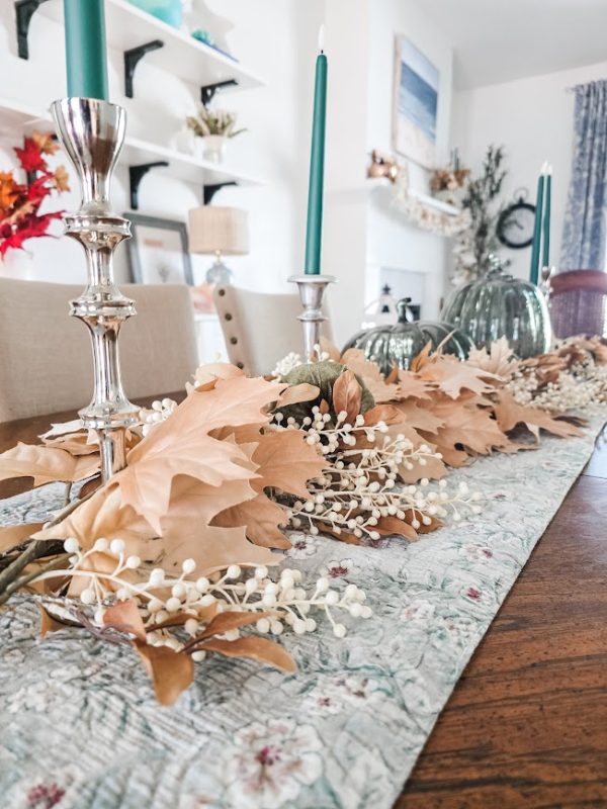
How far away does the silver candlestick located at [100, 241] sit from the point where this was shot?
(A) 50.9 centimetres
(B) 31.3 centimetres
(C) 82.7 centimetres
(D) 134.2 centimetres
A
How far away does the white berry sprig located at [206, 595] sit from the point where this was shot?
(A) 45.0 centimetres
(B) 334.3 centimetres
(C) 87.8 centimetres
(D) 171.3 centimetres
A
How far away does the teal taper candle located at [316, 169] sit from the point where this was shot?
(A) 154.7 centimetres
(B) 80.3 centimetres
B
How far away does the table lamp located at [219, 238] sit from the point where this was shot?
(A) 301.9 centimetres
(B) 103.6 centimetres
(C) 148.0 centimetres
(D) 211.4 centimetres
A
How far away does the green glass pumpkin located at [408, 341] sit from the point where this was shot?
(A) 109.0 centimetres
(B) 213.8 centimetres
A
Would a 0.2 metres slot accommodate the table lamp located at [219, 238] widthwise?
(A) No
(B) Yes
A
